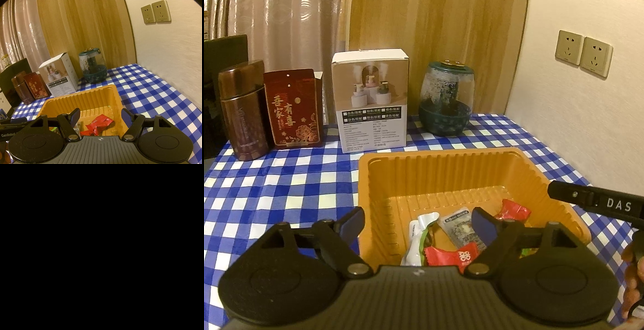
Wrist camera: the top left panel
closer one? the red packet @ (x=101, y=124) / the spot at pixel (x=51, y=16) the red packet @ (x=101, y=124)
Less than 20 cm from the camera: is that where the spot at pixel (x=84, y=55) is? no
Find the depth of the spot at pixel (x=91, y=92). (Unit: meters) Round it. 0.30 m
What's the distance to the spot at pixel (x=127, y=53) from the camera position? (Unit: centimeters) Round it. 53 cm
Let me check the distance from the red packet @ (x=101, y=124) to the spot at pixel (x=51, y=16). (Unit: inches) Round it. 22 in
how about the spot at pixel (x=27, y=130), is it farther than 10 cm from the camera no
